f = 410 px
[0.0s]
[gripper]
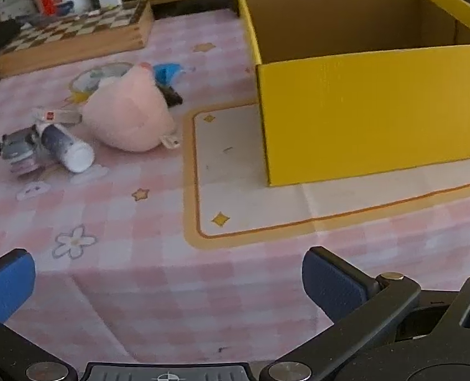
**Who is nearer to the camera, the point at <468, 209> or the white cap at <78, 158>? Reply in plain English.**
I'd say the point at <468, 209>.

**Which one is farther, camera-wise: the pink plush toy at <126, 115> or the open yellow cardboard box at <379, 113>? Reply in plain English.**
The pink plush toy, by depth.

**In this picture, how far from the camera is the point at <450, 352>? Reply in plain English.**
The point at <450, 352> sits about 2.4 inches away.

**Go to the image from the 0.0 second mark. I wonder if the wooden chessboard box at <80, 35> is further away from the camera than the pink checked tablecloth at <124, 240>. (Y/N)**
Y

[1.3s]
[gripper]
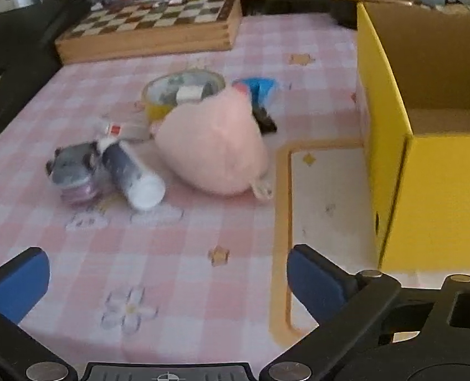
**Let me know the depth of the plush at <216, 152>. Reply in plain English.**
Looks like 12.3 inches.

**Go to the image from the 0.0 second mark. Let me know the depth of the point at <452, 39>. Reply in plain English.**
The camera is 15.2 inches from the point at <452, 39>.

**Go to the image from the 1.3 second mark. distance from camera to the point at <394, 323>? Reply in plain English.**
Approximately 3.4 inches.

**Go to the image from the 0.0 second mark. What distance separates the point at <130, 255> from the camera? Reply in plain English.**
The point at <130, 255> sits about 12.6 inches away.

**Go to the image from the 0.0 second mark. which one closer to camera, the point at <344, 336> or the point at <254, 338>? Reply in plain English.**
The point at <344, 336>, it seems.

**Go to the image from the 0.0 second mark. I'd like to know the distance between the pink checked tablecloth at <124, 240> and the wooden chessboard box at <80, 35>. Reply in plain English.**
Roughly 17.4 inches.

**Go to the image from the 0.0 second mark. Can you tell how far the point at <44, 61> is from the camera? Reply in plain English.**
The point at <44, 61> sits about 25.0 inches away.

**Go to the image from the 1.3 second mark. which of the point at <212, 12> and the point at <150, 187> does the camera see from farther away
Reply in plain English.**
The point at <212, 12> sits farther back.

